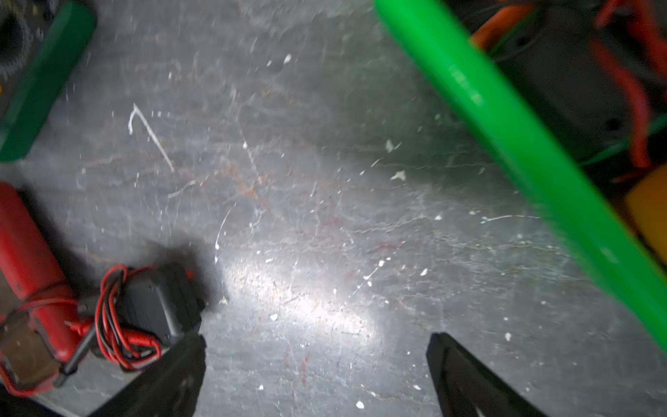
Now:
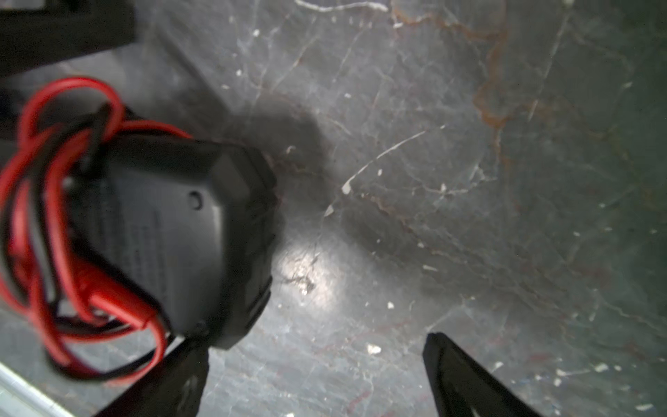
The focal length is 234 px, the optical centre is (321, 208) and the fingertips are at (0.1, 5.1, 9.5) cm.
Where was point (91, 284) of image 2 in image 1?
[129, 335]
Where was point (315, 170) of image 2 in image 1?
[202, 246]
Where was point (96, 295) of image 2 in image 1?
[131, 338]
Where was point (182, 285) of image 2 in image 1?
[157, 322]
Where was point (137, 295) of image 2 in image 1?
[145, 333]
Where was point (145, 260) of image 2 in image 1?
[142, 318]
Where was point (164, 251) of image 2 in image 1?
[147, 311]
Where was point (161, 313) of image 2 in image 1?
[155, 336]
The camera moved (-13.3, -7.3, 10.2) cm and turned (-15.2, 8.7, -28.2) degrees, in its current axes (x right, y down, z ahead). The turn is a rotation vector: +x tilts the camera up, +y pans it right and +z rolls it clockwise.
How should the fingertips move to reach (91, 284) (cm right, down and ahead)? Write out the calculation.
Match in image 1: (129, 335)
Lens distortion: small, but non-square pixels can throw off triangulation
Depth ≈ 7.8 cm
Right of the camera = (x - centre x) × depth / focal length = (91 - 321) × 7.8 / 234 = -7.7 cm
Down from the camera = (y - centre y) × depth / focal length = (284 - 208) × 7.8 / 234 = 2.5 cm
Offset = (right, down, depth) - fingertips = (-7.7, 2.5, 7.8) - (0.1, 5.1, 9.5) = (-7.8, -2.6, -1.7) cm
Is that point where the fingertips would close? no
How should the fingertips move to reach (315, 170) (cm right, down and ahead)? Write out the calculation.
Match in image 1: (202, 246)
Lens distortion: small
Without the rotation = (202, 246) rotated by (15.2, -8.7, 28.2) degrees = (162, 109)
Parallax in x = 162 - 315 = -153 px
Pixels from centre = 162 - 321 = -159 px
Depth = (focal length × move right - pixels from centre × move ahead) / parallax = (234 × (-13.3) - (-159) × 10.2) / (-153) = (-3112.2 - (-1621.8)) / (-153) = -1490.4 / (-153) = 9.7 cm
Right of the camera = (x - centre x) × depth / focal length = (315 - 321) × 9.7 / 234 = -0.2 cm
Down from the camera = (y - centre y) × depth / focal length = (170 - 208) × 9.7 / 234 = -1.6 cm
Offset = (right, down, depth) - fingertips = (-0.2, -1.6, 9.7) - (0.1, 5.1, 9.5) = (-0.3, -6.7, 0.2) cm
Is that point where the fingertips would close? no
